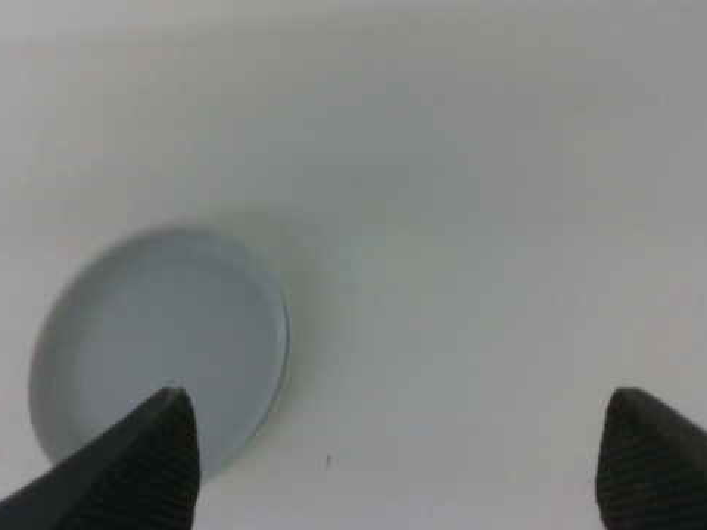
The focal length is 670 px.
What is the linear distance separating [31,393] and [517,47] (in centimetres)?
45.4

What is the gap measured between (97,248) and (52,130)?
0.150 m

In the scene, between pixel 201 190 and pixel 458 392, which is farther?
pixel 201 190

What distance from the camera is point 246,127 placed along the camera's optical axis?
57.7cm

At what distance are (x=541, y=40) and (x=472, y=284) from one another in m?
0.220

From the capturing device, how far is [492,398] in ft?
1.372

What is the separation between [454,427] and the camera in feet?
1.365

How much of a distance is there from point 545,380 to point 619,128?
20.7 cm

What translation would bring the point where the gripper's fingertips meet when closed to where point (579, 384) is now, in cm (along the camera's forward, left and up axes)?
(28.9, -13.0, -4.2)

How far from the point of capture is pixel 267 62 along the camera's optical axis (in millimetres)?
603

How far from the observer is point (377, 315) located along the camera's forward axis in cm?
47.0

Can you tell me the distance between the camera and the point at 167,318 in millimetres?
497

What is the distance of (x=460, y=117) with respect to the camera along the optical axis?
0.536m

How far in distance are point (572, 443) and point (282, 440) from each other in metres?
0.181

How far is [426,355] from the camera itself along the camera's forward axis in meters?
0.445

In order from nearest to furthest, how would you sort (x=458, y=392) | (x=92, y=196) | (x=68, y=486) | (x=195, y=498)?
(x=68, y=486), (x=195, y=498), (x=458, y=392), (x=92, y=196)

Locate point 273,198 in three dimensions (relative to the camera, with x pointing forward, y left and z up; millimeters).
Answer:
(539, 65, 54)

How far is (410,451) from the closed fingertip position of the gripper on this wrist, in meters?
0.311

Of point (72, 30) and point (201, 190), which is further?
point (72, 30)

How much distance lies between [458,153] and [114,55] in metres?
0.353

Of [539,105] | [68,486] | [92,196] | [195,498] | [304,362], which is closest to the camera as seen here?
[68,486]

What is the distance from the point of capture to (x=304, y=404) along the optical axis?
0.447m

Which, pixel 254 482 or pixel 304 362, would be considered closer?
pixel 254 482

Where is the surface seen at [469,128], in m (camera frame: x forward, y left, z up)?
(0.529, -0.092, 0.108)

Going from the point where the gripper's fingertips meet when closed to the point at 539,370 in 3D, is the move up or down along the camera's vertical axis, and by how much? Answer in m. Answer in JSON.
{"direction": "down", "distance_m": 0.035}

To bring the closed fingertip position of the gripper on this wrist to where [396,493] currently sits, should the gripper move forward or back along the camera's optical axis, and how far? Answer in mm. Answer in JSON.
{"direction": "forward", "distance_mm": 288}

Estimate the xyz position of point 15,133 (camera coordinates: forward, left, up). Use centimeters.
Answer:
(63.2, 31.7, 12.4)
